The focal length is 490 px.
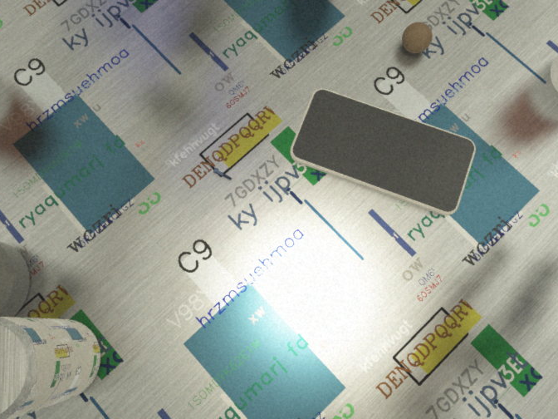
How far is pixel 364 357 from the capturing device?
41.8 cm

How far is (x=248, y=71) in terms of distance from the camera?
480mm

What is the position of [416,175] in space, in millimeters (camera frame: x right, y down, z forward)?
(124, -31, 447)

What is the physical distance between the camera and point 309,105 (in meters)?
0.463

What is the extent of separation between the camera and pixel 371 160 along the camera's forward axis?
0.450 m

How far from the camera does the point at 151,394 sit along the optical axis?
41.0cm

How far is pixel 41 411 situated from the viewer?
15.97 inches

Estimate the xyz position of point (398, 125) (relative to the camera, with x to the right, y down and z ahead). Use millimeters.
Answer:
(111, -78, 458)

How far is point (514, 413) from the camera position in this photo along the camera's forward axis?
0.408m

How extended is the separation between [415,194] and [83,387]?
327 millimetres

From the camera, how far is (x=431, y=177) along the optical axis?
44.7 centimetres

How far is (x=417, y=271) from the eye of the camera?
0.435 meters

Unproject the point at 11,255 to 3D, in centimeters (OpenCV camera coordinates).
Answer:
(-22.7, 3.9, 41.0)
